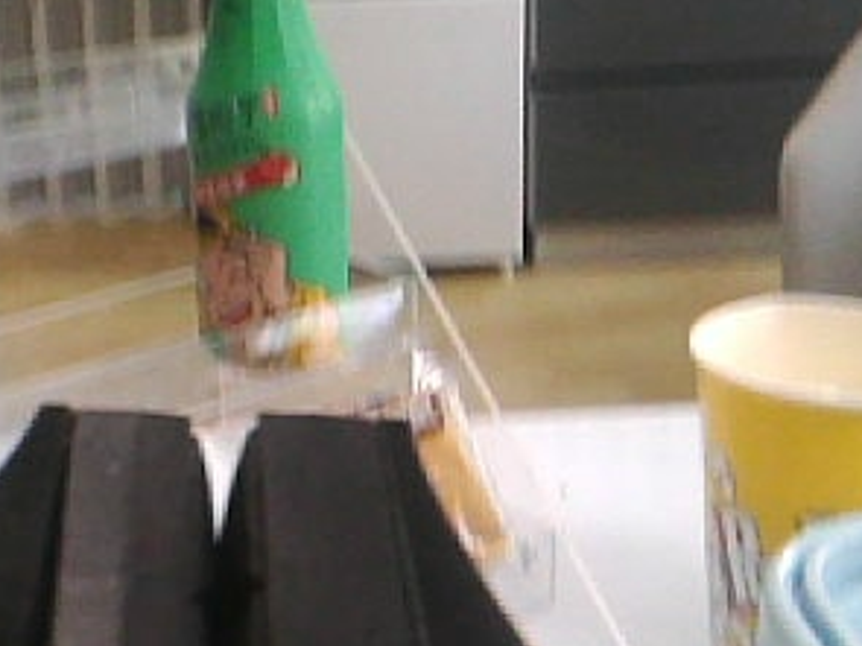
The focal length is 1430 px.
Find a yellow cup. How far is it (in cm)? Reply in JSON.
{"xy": [837, 401], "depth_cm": 58.2}
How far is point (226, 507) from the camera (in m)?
0.107
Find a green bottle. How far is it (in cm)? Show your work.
Position in the image: (264, 95)
Edges: (191, 122), (342, 114)
Size in pixels = √((342 − 191)² + (122 − 114)²) = 151 px
Real size ≈ 6.1 cm
Depth = focal length × real size ÷ size in pixels = 1430 × 6.1 ÷ 151 = 57.8 cm
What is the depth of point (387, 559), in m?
0.093
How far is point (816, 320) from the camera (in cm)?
68.2
